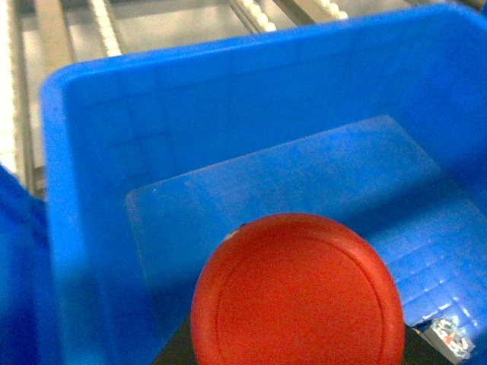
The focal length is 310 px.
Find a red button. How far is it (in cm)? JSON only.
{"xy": [297, 292], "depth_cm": 6.3}
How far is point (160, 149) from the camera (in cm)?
30.2
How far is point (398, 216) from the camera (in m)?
0.366
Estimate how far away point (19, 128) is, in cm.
39.9
